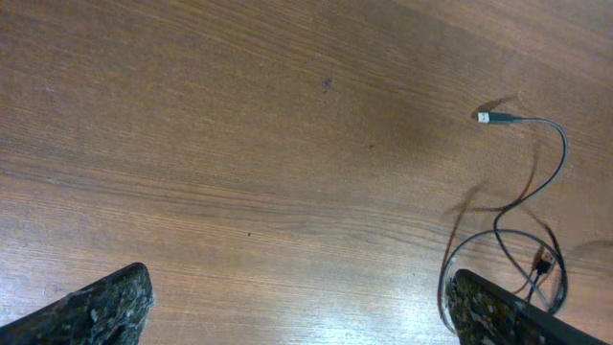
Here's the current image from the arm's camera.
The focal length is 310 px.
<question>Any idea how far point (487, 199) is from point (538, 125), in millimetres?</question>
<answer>Best guess: 129 millimetres.</answer>
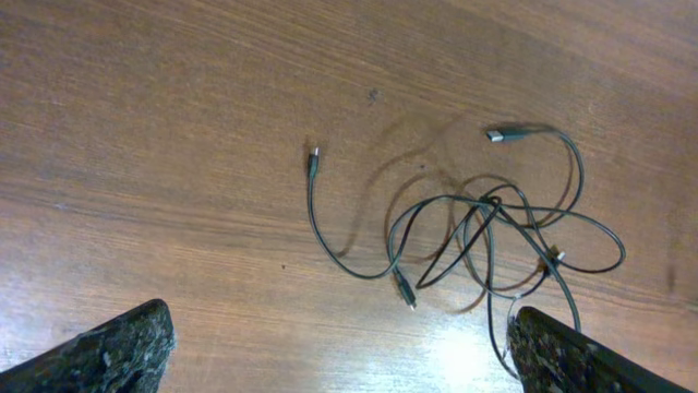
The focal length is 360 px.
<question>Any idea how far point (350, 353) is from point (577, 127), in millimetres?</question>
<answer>Best guess: 356 millimetres.</answer>
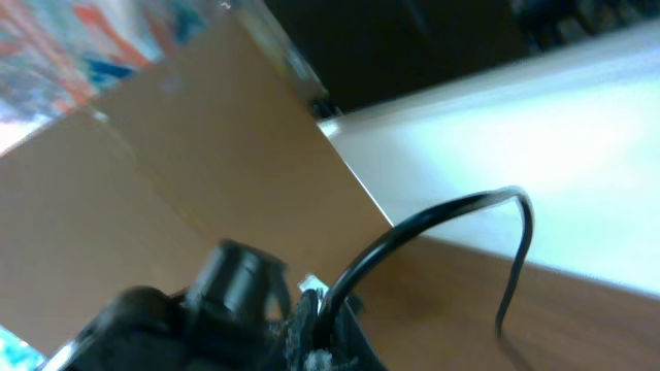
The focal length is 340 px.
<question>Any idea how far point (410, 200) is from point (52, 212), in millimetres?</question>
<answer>Best guess: 810 millimetres.</answer>
